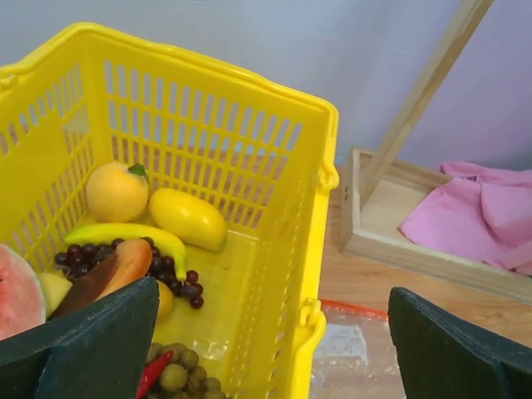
(1) In the camera view, does sliding the yellow fruit at x=117, y=186 away from the food at x=0, y=303 mean moving it right or left?
Solution: right
(2) Which direction, left or right, would the yellow fruit at x=117, y=186 need to go to end up on the other side of the food at x=0, y=303 as seen by the camera?
Solution: left
(3) Turn the image upside down: which of the yellow fruit at x=117, y=186 or the food at x=0, y=303 would now appear higher?
Solution: the food
